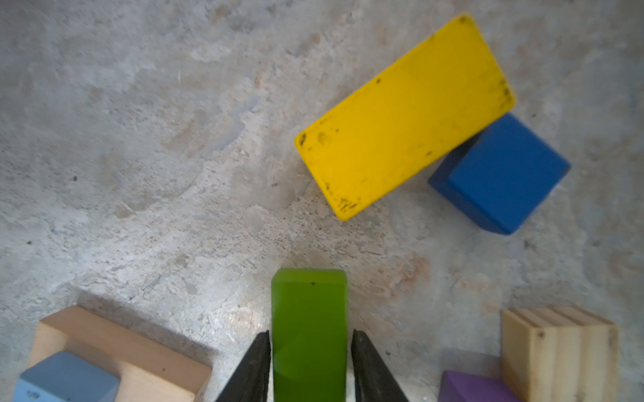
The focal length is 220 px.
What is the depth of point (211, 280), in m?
0.10
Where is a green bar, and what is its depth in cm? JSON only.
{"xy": [307, 292], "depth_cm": 8.5}
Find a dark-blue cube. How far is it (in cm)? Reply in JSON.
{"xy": [497, 176], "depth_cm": 7.6}
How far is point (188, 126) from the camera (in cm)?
9.9
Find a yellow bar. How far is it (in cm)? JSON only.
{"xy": [441, 92], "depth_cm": 6.4}
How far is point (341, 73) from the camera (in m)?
0.09
